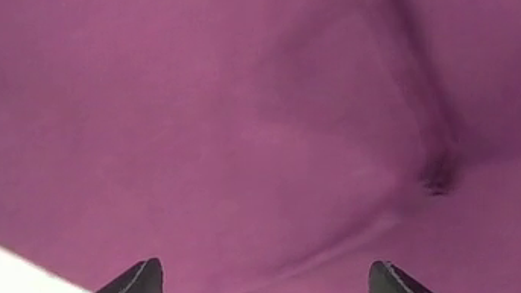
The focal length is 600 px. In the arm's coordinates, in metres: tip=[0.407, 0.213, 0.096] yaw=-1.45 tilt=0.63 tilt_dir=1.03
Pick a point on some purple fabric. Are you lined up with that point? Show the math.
Purple fabric: pixel (216, 52)
Going straight down, the gripper lands at: (349, 189)
Error right in the image ≈ -0.048 m
Error up in the image ≈ 0.038 m
Image right, in the arm's axes = (cos(yaw), sin(yaw)) = (cos(-1.45), sin(-1.45)) = (0.121, -0.993)
Image up, in the arm's axes = (-sin(yaw), cos(yaw)) = (0.993, 0.121)
Move = error right × image right + error up × image up = -0.048 × (0.121, -0.993) + 0.038 × (0.993, 0.121) = (0.032, 0.052) m
Target = tip + move = (0.407, 0.213) + (0.032, 0.052) = (0.439, 0.265) m
Length of the move = √(0.032² + 0.052²) = 0.061 m
Lined up (within 0.02 m)? 0.061 ≥ 0.02, so no
